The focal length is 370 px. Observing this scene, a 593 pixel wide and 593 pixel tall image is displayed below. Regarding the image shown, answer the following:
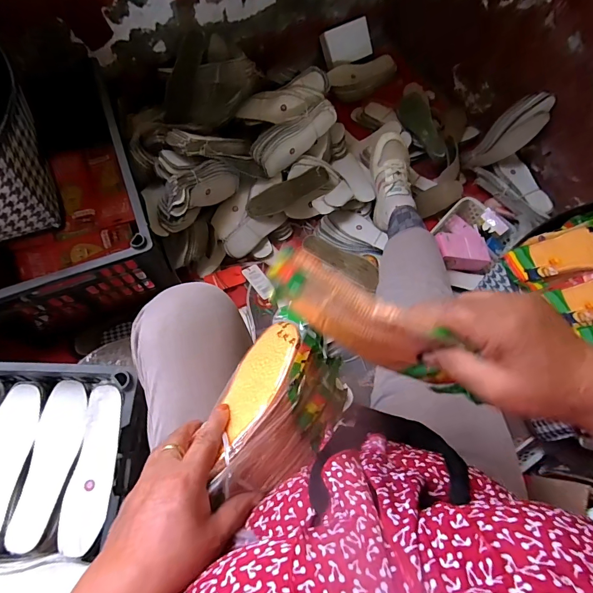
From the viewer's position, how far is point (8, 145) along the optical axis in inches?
19.65

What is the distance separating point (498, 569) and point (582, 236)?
60.7cm

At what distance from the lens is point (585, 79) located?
0.841 meters

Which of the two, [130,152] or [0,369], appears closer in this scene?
[0,369]

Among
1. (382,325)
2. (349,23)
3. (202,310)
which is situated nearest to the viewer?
(382,325)

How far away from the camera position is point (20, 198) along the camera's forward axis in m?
0.548

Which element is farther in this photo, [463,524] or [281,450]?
[281,450]

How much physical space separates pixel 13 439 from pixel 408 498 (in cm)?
59.9

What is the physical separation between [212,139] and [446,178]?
0.583m

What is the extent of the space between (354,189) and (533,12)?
0.558 meters

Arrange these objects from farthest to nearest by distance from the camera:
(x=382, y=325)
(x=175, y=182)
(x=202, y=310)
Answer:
(x=175, y=182) → (x=202, y=310) → (x=382, y=325)

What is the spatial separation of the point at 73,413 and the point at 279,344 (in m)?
0.407

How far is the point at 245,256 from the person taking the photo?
0.905m

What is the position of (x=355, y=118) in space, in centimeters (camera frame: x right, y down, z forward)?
(17.9, -54.3, 111.9)

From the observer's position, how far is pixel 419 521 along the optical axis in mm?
230

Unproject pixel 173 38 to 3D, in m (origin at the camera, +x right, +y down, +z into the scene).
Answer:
(-0.299, -0.629, 0.892)

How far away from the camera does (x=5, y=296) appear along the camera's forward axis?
23.90 inches

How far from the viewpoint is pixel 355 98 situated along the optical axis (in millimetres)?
1146

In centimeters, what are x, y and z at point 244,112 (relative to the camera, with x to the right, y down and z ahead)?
(-13.5, -48.3, 96.3)

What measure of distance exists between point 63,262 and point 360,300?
0.802 m

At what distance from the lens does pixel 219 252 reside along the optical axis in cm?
87.8

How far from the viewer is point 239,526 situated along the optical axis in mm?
295
